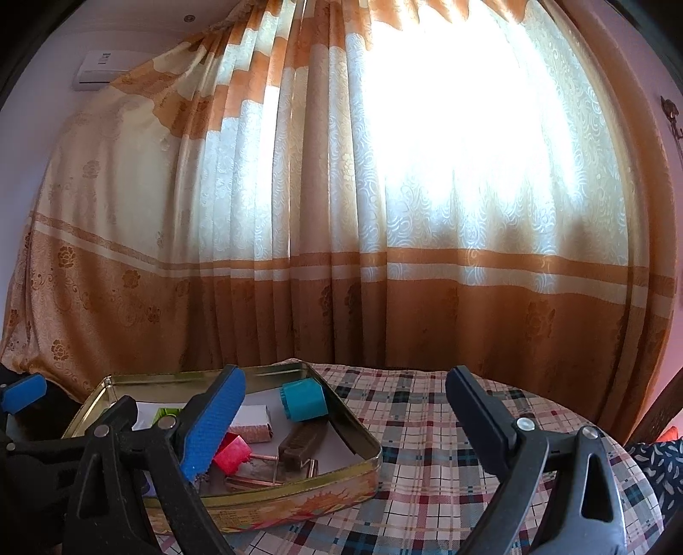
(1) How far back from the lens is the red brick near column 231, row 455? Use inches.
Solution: 6.7in.
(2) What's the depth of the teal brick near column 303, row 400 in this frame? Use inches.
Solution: 9.6in.
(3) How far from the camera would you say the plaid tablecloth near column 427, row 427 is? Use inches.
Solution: 10.3in.
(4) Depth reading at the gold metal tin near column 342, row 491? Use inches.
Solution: 6.1in.
